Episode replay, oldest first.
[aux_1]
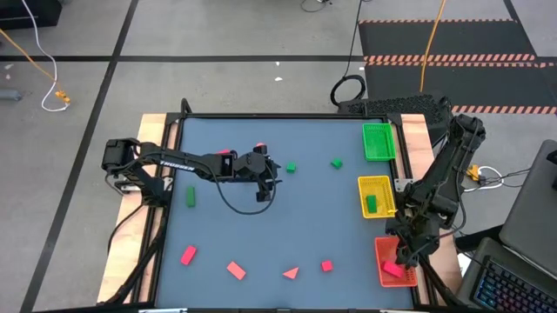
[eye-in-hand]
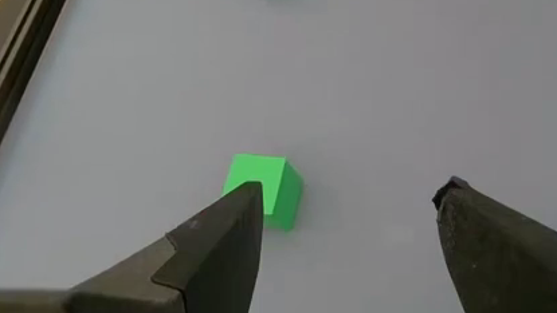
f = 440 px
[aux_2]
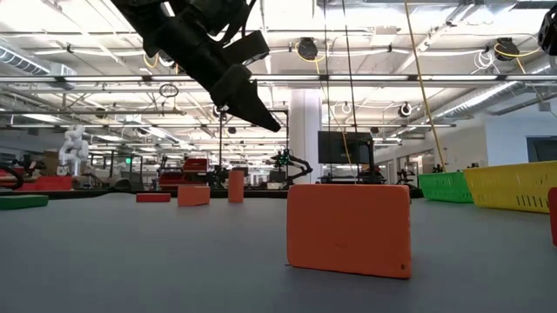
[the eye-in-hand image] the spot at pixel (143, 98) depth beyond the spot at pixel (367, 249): 9.7 centimeters.
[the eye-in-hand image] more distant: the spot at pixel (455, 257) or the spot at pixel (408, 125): The spot at pixel (408, 125).
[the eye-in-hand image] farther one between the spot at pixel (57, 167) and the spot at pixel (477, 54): The spot at pixel (57, 167).
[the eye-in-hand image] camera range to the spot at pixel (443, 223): 9.9 centimeters.
